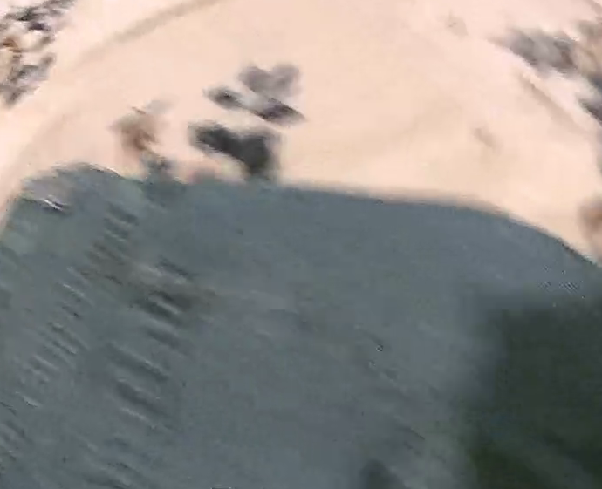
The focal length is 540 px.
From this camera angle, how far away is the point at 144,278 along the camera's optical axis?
23.4 centimetres

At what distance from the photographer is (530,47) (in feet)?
0.917

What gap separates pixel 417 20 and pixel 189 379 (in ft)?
0.808

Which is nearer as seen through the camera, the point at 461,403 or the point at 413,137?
the point at 461,403

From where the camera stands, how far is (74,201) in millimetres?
256

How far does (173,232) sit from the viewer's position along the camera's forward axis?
0.796 ft

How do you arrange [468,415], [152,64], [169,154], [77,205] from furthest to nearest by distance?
[152,64], [169,154], [77,205], [468,415]

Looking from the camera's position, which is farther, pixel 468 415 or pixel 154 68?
pixel 154 68

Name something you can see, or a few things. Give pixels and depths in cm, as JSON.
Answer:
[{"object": "floral bedspread", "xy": [440, 14], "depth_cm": 31.0}]

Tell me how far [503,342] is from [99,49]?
0.362 metres

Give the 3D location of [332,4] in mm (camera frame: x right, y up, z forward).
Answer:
(13, 162, 336)

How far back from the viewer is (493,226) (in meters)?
0.203

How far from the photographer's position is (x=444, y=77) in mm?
280

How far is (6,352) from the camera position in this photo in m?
0.233

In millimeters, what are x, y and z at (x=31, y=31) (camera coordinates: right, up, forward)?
(-265, 208, 437)

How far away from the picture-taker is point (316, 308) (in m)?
0.206

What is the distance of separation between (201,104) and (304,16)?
9.1 centimetres
